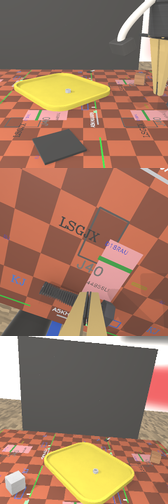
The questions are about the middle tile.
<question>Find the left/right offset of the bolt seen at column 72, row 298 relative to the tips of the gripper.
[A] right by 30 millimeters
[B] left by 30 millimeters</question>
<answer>B</answer>
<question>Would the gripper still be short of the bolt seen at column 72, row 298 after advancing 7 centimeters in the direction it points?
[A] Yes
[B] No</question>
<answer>B</answer>
